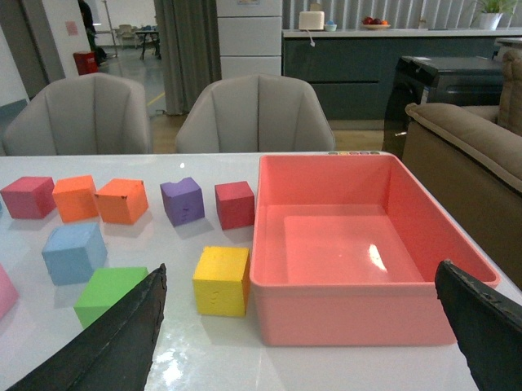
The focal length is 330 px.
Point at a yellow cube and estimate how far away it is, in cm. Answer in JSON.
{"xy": [222, 279], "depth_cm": 37.6}
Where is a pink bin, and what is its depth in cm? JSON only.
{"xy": [351, 309], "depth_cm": 32.8}
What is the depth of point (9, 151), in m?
1.017
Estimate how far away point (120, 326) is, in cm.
7.4
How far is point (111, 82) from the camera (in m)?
1.035
